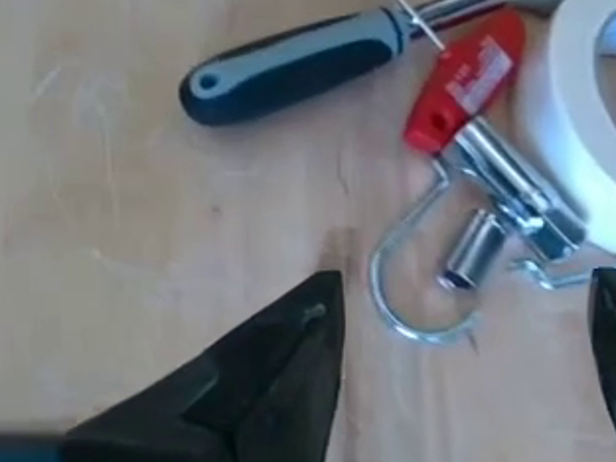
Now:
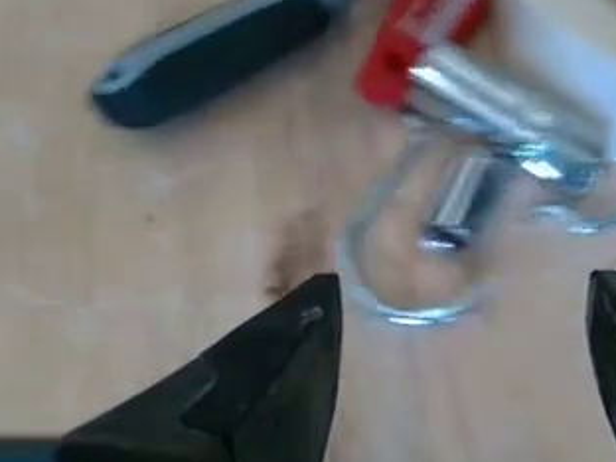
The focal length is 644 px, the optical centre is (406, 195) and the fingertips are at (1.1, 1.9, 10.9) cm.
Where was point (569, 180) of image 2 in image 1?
[550, 250]
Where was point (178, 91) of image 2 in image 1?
[255, 102]
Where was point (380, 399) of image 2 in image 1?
[389, 394]
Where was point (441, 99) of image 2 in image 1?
[467, 159]
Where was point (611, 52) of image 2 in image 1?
[607, 173]
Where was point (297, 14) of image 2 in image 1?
[366, 55]
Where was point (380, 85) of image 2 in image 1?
[422, 136]
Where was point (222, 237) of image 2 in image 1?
[276, 238]
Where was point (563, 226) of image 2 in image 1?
[537, 280]
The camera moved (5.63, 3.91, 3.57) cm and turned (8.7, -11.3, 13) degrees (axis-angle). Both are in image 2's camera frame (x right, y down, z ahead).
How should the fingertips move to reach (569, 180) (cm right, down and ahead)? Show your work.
Match in image 1: (550, 250)
Lens distortion: small
Corrected for the turn = (550, 250) rotated by (-8.7, 11.3, -13) degrees = (717, 305)
Shift in x = 717 − 569 = 148 px
Pixels from centre = 717 − 406 = 311 px
Depth = (focal length × move right − pixels from centre × move ahead) / shift = (644 × 5.63 − 311 × 3.57) / 148 = (3625.72 − 1110.27) / 148 = 2515.45 / 148 = 17.0 cm
Right of the camera = (x − centre x) × depth / focal length = (569 − 406) × 17.0 / 644 = 4.3 cm
Down from the camera = (y − centre y) × depth / focal length = (180 − 195) × 17.0 / 644 = -0.4 cm
Offset = (right, down, depth) − fingertips = (4.3, -0.4, 17.0) − (1.1, 1.9, 10.9) = (3.2, -2.3, 6.1) cm
Between the fingers? no
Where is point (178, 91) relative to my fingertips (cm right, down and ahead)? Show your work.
Match in image 1: (255, 102)
Lens distortion: small
Corrected for the turn = (255, 102) rotated by (-8.7, 11.3, -13) degrees = (379, 222)
Shift in x = 379 − 178 = 201 px
Pixels from centre = 379 − 406 = -27 px
Depth = (focal length × move right − pixels from centre × move ahead) / shift = (644 × 5.63 − (-27) × 3.57) / 201 = (3625.72 − (-96.39)) / 201 = 3722.11 / 201 = 18.5 cm
Right of the camera = (x − centre x) × depth / focal length = (178 − 406) × 18.5 / 644 = -6.5 cm
Down from the camera = (y − centre y) × depth / focal length = (91 − 195) × 18.5 / 644 = -3.0 cm
Offset = (right, down, depth) − fingertips = (-6.5, -3.0, 18.5) − (1.1, 1.9, 10.9) = (-7.6, -4.9, 7.6) cm
Between the fingers? no
